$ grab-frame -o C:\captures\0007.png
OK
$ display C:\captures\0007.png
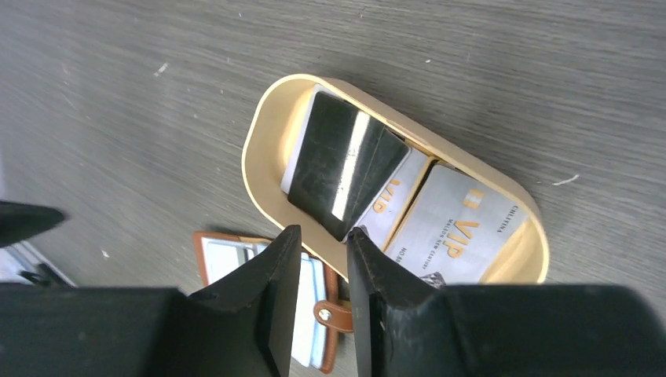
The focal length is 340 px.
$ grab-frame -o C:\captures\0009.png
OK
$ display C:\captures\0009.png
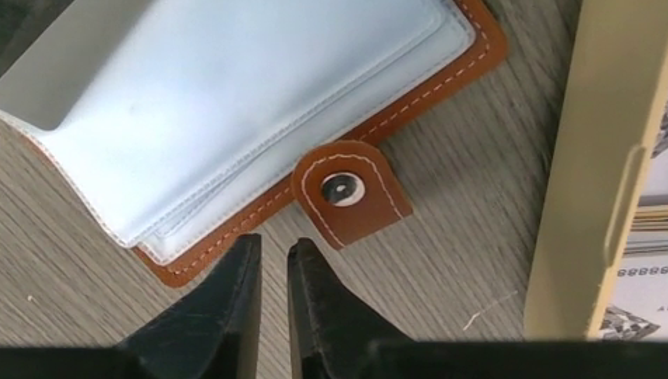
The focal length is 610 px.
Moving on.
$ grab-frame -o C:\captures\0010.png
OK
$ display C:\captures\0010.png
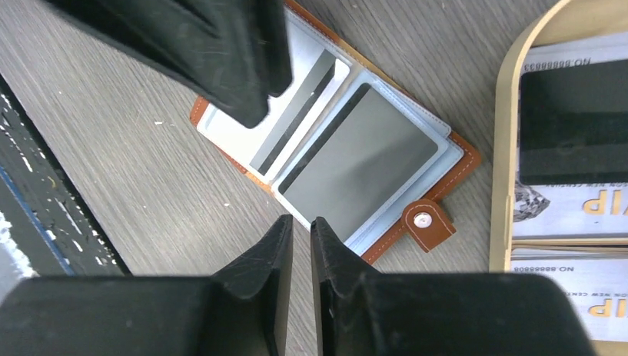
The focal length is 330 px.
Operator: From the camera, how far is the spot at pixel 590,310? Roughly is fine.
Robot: about 17 cm
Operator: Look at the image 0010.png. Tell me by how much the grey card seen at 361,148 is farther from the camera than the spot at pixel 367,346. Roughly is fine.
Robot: about 15 cm
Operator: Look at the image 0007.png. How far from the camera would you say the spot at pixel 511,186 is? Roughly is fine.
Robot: about 17 cm
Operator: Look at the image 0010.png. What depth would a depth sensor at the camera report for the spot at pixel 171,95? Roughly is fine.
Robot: about 23 cm
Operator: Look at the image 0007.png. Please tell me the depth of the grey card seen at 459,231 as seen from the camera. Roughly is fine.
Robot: about 19 cm
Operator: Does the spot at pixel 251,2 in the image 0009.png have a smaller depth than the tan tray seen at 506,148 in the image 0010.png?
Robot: yep
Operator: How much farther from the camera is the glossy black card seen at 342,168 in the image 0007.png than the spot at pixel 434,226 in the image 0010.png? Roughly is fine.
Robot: 5 cm
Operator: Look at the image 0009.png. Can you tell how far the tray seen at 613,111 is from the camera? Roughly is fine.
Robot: about 11 cm
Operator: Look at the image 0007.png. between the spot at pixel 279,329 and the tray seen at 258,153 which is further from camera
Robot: the tray seen at 258,153
